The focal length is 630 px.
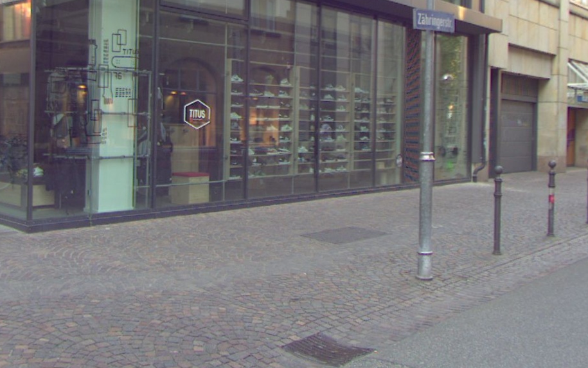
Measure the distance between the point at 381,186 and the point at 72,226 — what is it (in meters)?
7.95

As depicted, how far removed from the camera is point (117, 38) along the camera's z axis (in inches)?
360

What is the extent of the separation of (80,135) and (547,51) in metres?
18.9

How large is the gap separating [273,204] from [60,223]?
3893 mm

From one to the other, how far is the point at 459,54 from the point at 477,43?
1.72 feet

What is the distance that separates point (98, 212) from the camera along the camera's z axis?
8.63 m

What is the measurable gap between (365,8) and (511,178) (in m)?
7.28

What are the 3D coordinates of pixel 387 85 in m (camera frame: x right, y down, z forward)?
(2.15, -2.23, 15.27)

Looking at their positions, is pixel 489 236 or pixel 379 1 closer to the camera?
pixel 489 236

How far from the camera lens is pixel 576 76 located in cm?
2575

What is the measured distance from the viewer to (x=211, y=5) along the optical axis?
10.1m

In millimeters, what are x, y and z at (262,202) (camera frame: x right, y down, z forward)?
(-563, 305, 11004)

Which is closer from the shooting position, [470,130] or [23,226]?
[23,226]

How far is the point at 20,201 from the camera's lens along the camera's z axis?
7792mm

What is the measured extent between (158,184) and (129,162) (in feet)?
2.76

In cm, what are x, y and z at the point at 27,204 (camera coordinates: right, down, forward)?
(-406, 33, 925)

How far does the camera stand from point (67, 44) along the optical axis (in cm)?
1883

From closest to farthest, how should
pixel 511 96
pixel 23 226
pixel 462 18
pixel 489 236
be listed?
1. pixel 23 226
2. pixel 489 236
3. pixel 462 18
4. pixel 511 96

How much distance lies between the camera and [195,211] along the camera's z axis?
9732 millimetres

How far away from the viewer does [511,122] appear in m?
22.5

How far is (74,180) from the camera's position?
8711mm

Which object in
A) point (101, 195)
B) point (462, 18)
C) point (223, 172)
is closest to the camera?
point (101, 195)

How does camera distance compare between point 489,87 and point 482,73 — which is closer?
point 482,73
